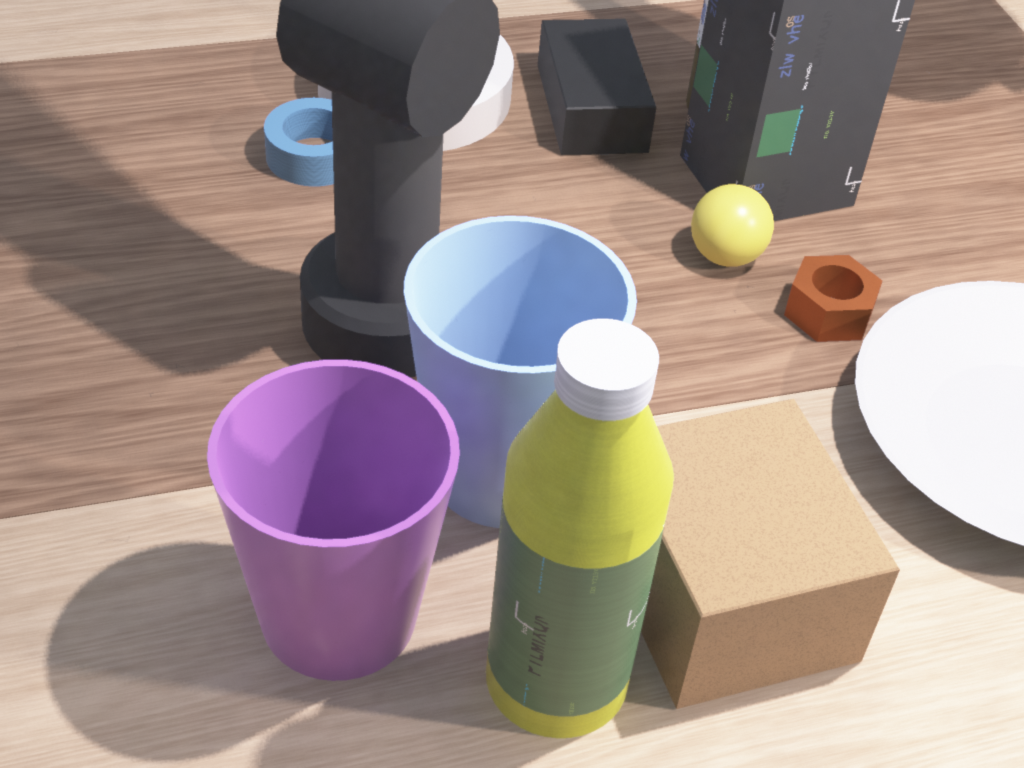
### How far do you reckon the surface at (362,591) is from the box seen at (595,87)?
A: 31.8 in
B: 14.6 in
B

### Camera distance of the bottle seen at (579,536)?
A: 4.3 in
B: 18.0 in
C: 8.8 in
B

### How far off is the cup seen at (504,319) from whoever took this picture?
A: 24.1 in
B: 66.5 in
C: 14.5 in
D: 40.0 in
A

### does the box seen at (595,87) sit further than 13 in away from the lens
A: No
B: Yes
B

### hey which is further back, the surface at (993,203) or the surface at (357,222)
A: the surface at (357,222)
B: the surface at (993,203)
B

